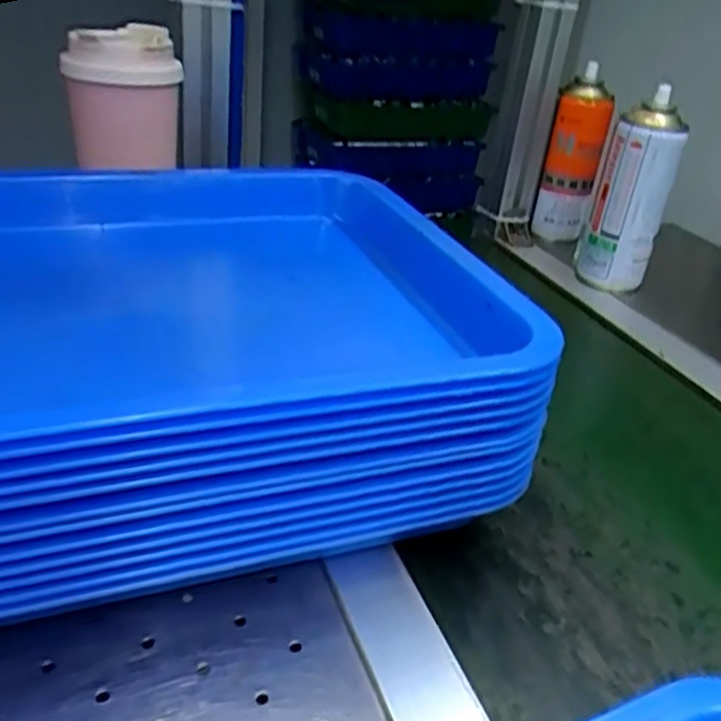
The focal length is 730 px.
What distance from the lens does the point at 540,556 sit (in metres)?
0.381

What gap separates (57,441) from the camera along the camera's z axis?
25.1cm

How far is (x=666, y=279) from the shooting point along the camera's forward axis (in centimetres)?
181.4

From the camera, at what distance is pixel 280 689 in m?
0.296

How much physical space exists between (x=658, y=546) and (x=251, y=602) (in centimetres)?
22.0

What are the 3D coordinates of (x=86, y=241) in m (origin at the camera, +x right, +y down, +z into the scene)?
(-0.184, -0.080, 0.491)

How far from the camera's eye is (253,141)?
5.225 ft

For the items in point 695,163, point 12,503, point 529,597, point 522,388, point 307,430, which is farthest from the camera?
point 695,163

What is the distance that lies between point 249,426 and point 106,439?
51 millimetres

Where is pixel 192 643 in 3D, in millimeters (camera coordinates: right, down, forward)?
(-71, 120, 311)

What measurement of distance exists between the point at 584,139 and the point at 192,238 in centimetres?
44.6

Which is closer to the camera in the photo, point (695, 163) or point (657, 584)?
point (657, 584)

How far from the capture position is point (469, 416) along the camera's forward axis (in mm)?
317

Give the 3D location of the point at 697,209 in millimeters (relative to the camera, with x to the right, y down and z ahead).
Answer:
(746, -334, 1620)

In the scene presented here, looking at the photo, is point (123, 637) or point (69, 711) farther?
point (123, 637)

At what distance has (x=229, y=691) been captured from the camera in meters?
0.293

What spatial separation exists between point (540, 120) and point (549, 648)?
0.549 m

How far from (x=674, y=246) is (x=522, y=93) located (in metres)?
1.252

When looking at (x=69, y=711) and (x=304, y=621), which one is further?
(x=304, y=621)

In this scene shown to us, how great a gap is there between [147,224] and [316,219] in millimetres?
115

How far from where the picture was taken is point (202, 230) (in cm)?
51.2

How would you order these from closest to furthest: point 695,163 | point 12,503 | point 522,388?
point 12,503 < point 522,388 < point 695,163

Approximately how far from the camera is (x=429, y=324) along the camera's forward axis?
62.3 cm
